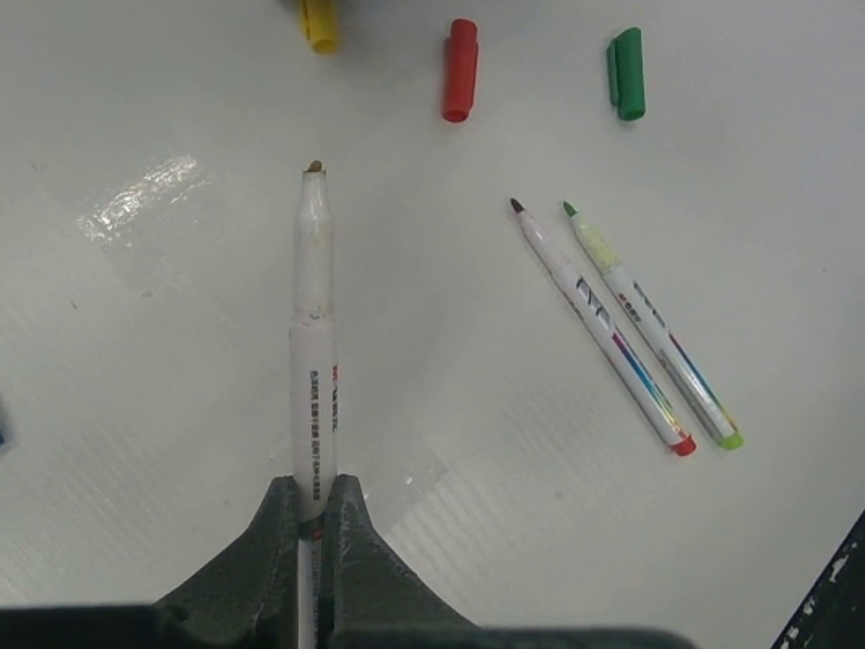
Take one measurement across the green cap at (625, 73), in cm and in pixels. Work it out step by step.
Actual size ≈ 4.2 cm
Edges: (623, 31), (628, 121)
Size in the image = √((628 − 623)² + (121 − 31)²) = 90 px
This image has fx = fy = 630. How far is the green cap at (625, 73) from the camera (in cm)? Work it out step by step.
Depth = focal length × actual size ÷ size in the image = 630 × 4.2 ÷ 90 = 29.4 cm
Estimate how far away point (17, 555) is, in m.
0.194
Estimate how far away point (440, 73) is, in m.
0.266
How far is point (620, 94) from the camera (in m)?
0.291
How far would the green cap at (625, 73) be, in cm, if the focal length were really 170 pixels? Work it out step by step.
Depth = focal length × actual size ÷ size in the image = 170 × 4.2 ÷ 90 = 7.9 cm
